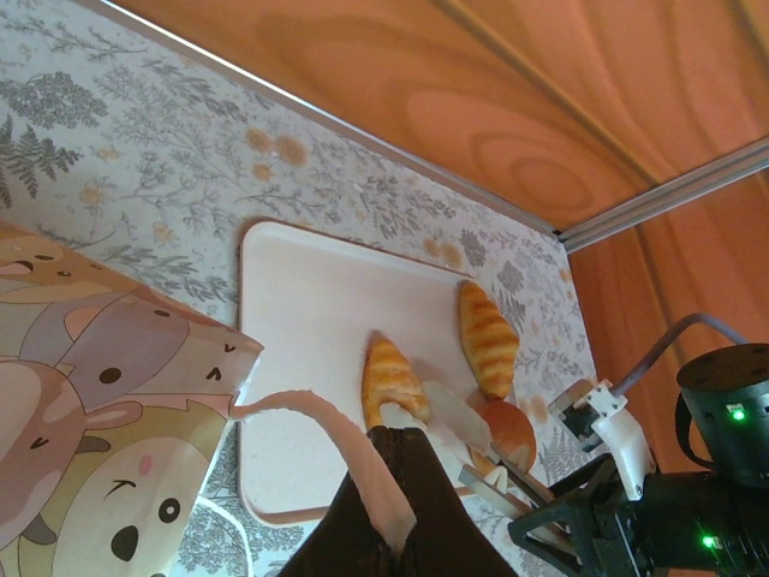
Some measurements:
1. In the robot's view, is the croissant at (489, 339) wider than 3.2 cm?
Yes.
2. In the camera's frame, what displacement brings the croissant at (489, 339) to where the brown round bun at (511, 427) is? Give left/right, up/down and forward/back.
Right: 1.6 cm, then down: 9.5 cm, then back: 4.2 cm.
